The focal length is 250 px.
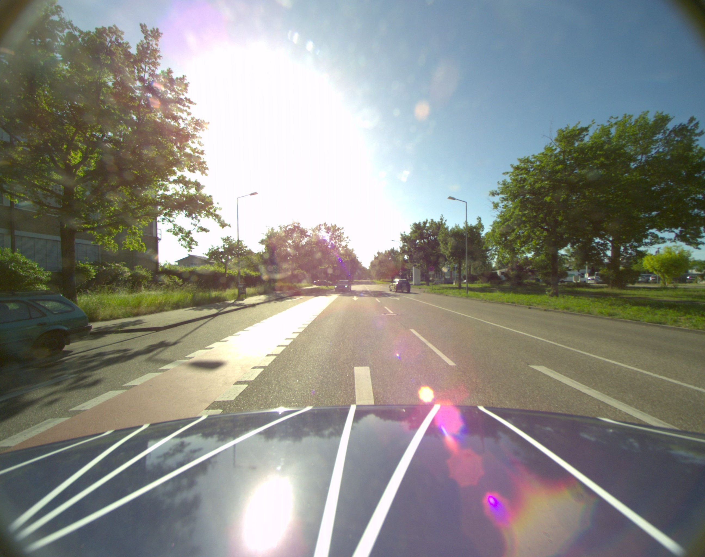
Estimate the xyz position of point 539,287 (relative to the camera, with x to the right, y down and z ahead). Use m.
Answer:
(20.56, 0.68, 27.43)

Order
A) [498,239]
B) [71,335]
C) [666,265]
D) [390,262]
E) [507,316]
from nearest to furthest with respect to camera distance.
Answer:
1. [71,335]
2. [507,316]
3. [498,239]
4. [666,265]
5. [390,262]

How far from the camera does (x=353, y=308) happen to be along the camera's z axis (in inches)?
557

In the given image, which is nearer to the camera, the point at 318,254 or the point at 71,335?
the point at 71,335

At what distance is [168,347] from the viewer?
6.64 m

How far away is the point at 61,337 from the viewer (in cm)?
582

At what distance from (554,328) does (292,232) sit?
1618 inches

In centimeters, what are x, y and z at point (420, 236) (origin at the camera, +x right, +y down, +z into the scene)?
(1063, -719, 3971)

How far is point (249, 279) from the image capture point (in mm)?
33173

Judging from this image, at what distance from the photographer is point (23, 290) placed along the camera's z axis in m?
10.4

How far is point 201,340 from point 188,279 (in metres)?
21.3

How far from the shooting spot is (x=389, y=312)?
1189 centimetres

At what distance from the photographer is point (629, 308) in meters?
10.9

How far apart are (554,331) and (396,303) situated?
939 centimetres

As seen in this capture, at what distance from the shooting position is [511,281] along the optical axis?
105 ft

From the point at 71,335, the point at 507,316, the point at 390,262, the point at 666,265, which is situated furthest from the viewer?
the point at 390,262

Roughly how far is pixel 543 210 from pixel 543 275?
61.0 feet

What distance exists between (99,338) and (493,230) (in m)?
19.6

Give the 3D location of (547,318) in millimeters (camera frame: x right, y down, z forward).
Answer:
(8305, 1590, 10638)

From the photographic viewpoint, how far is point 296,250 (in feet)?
140

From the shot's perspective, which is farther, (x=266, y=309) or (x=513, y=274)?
(x=513, y=274)

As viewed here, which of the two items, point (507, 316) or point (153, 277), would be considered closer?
point (507, 316)

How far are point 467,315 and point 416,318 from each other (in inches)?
105
